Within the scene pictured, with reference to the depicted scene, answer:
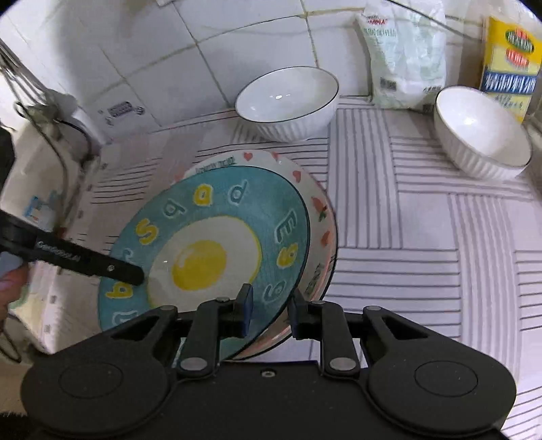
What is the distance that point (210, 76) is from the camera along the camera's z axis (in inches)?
12.62

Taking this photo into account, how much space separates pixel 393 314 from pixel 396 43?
0.278 meters

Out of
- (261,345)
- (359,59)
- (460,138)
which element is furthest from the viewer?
(359,59)

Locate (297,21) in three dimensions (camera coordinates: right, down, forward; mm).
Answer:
(33, -264, 226)

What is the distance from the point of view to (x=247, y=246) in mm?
200

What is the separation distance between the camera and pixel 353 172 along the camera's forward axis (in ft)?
0.819

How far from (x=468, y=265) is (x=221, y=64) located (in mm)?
393

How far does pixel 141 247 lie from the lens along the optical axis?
23.7 cm

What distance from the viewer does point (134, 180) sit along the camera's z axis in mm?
364

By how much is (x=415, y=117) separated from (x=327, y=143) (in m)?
0.130

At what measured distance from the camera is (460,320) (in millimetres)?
156

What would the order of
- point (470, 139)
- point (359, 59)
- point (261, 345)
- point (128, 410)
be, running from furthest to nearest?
point (359, 59) > point (470, 139) > point (261, 345) > point (128, 410)

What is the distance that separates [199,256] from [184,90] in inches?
11.60

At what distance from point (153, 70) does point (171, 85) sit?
0.044 meters

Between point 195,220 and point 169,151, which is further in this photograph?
point 169,151

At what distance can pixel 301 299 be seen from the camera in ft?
0.368

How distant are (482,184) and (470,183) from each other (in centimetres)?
1.8

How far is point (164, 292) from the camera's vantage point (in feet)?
0.710

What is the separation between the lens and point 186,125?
0.384 m

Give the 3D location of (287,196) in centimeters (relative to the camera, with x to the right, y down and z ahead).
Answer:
(1.3, -2.9, 19.2)

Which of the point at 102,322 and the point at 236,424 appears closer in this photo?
the point at 236,424

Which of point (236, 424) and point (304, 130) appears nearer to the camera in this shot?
point (236, 424)

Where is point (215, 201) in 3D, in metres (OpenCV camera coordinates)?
(-0.050, -0.030, 0.225)
